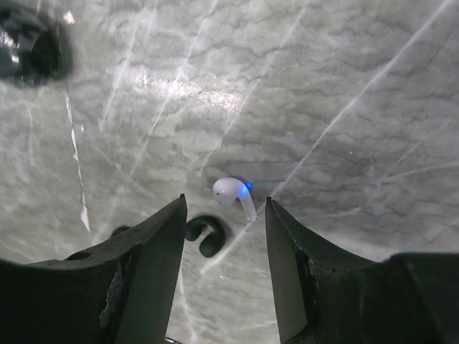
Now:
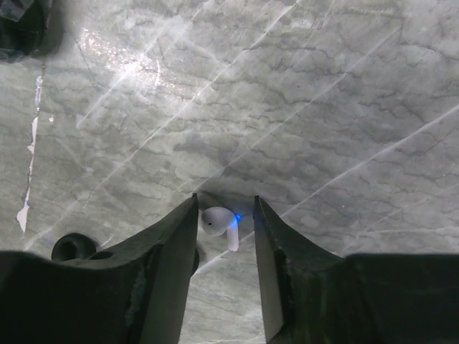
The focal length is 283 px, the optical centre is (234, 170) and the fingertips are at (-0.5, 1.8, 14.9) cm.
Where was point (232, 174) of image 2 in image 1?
[231, 142]
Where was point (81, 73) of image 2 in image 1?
[91, 83]
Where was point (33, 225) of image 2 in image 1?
[93, 224]
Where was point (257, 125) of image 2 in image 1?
[238, 87]
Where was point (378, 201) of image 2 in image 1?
[389, 139]
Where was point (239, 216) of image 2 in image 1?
[250, 185]
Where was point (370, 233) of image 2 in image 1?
[392, 178]
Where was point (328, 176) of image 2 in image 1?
[324, 122]
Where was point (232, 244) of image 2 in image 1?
[250, 215]
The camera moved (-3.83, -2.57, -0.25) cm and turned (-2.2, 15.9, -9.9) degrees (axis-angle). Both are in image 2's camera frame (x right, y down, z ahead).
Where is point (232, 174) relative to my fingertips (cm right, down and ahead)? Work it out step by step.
In image 1: (231, 142)
Lens distortion: small
Corrected for the turn = (231, 142) rotated by (2.2, -15.9, 9.9) degrees = (157, 122)
Parallax in x = 157 − 232 = -75 px
Pixels from centre = 157 − 234 = -77 px
Depth = (focal length × move right − pixels from centre × move ahead) / parallax = (283 × (-3.83) − (-77) × (-0.25)) / (-75) = (-1083.89 − 19.25) / (-75) = -1103.14 / (-75) = 14.7 cm
Right of the camera = (x − centre x) × depth / focal length = (232 − 234) × 14.7 / 283 = -0.1 cm
Down from the camera = (y − centre y) × depth / focal length = (174 − 170) × 14.7 / 283 = 0.2 cm
From the fingertips = (right, down, depth) − fingertips = (-0.1, 0.2, 14.7) − (-0.5, 1.8, 14.9) = (0.4, -1.6, -0.2) cm
Between the fingers? maybe
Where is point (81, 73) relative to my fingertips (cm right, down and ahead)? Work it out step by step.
In image 1: (91, 83)
Lens distortion: small
Corrected for the turn = (91, 83) rotated by (2.2, -15.9, 9.9) degrees = (-6, 15)
Parallax in x = -6 − 81 = -87 px
Pixels from centre = -6 − 234 = -240 px
Depth = (focal length × move right − pixels from centre × move ahead) / parallax = (283 × (-3.83) − (-240) × (-0.25)) / (-87) = (-1083.89 − 60) / (-87) = -1143.89 / (-87) = 13.1 cm
Right of the camera = (x − centre x) × depth / focal length = (81 − 234) × 13.1 / 283 = -7.1 cm
Down from the camera = (y − centre y) × depth / focal length = (73 − 170) × 13.1 / 283 = -4.5 cm
From the fingertips = (right, down, depth) − fingertips = (-7.1, -4.5, 13.1) − (-0.5, 1.8, 14.9) = (-6.6, -6.3, -1.8) cm
Between the fingers? no
